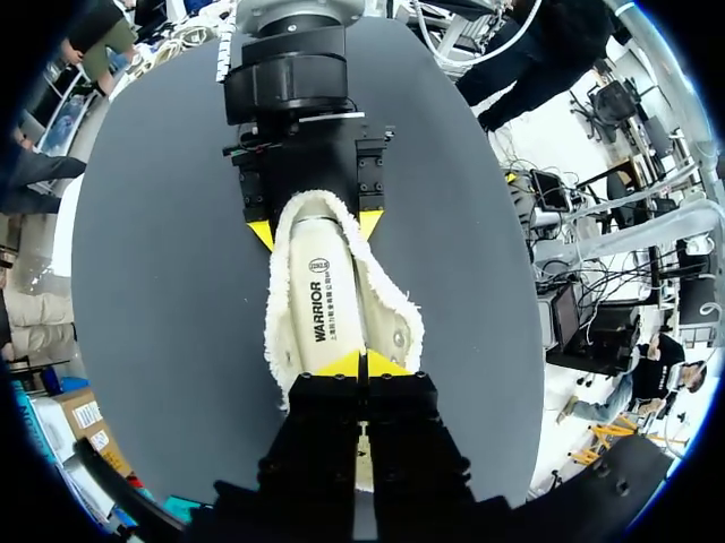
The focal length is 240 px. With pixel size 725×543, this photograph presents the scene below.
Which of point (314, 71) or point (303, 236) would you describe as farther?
point (303, 236)

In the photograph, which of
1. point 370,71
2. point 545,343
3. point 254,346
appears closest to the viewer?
point 254,346

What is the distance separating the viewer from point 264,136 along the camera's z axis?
153mm

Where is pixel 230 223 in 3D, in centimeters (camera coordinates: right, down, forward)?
(-13.7, -4.5, 21.4)

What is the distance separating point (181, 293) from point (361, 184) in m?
0.213

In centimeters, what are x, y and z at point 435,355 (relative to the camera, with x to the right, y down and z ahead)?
(7.4, 9.3, 23.1)

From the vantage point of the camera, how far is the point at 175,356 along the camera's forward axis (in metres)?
0.188

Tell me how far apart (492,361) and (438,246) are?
0.502 ft

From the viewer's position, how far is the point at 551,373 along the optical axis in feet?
3.907

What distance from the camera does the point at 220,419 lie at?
0.617ft

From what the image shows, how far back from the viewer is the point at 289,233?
0.171 meters

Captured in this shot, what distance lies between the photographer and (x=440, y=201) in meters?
0.250

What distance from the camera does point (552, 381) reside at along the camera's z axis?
120.0 centimetres

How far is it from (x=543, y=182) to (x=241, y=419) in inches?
48.08

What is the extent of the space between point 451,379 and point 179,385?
307 millimetres

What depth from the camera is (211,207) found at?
0.212 m

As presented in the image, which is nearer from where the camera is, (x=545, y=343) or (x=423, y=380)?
(x=423, y=380)

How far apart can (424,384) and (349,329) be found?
0.082m

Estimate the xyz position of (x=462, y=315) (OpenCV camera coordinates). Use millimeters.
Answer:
(105, 52, 240)

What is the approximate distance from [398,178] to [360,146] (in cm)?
8.8

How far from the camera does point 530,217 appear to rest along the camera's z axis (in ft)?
2.735

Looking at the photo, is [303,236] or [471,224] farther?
[471,224]

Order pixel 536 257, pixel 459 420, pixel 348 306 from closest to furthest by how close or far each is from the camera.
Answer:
1. pixel 348 306
2. pixel 459 420
3. pixel 536 257
